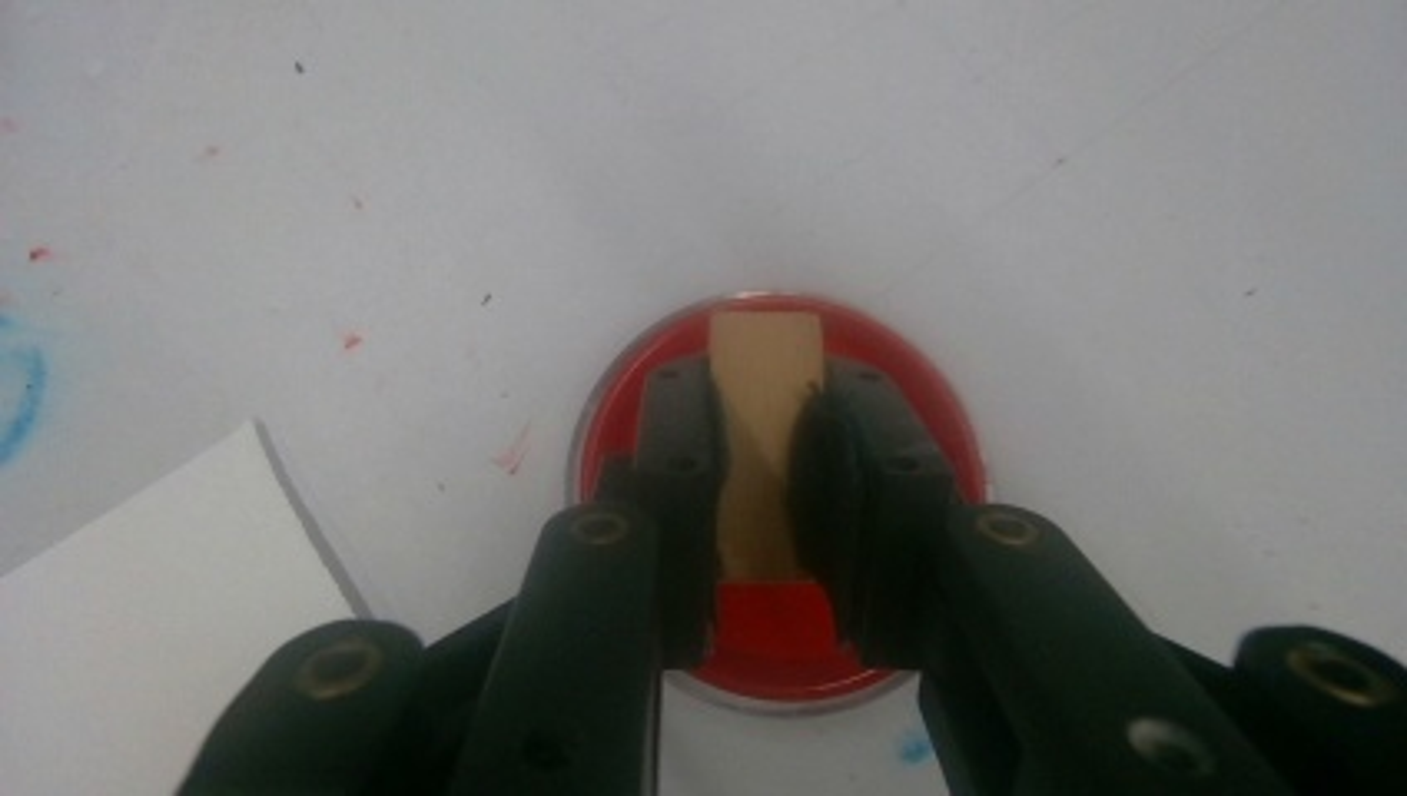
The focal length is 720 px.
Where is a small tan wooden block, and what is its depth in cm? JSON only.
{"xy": [764, 343], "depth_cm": 9.9}
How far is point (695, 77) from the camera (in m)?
0.179
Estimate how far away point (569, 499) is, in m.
0.145
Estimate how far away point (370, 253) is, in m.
0.159
